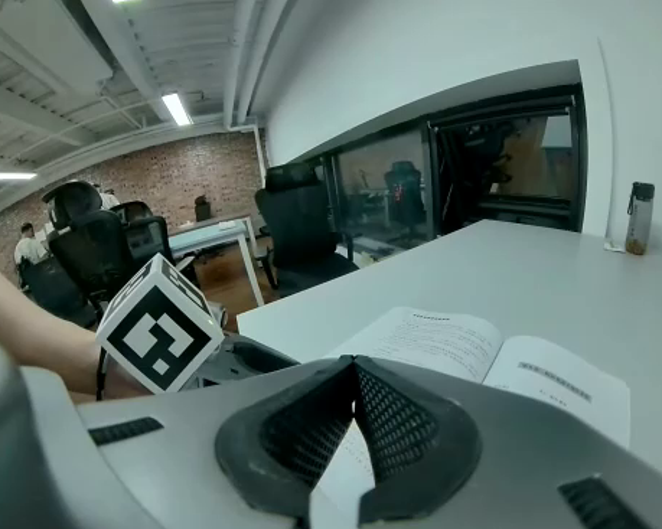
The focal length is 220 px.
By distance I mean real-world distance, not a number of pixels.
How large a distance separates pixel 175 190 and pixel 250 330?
4559 millimetres

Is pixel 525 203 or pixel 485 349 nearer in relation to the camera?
pixel 485 349

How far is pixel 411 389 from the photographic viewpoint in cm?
7.2

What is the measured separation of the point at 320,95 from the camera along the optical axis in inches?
65.91

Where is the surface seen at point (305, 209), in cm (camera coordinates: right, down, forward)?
(-18.6, -38.5, 150.4)

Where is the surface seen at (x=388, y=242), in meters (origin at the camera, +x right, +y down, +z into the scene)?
(0.591, -0.220, 2.165)

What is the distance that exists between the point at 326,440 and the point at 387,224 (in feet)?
7.006

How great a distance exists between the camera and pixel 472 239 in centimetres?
61.5

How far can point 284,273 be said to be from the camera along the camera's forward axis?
1.423 meters

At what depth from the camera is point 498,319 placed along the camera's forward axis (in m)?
0.281

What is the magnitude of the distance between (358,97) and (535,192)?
1.472m

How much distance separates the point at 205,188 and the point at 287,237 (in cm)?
341.8

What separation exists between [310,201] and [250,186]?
10.490 ft

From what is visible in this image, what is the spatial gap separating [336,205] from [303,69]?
166.2cm

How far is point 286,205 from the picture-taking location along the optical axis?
1461mm

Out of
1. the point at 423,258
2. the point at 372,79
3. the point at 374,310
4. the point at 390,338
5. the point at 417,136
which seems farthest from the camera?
the point at 417,136

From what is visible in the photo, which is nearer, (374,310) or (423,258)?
(374,310)

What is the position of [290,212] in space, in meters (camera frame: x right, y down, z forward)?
(-0.282, -0.356, 1.474)

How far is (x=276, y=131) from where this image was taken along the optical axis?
10.188 feet

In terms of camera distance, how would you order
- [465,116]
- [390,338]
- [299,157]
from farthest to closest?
[299,157] > [465,116] > [390,338]

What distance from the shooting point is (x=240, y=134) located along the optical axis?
375.6cm

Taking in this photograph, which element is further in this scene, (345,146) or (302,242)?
(345,146)

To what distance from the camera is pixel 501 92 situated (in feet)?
2.191
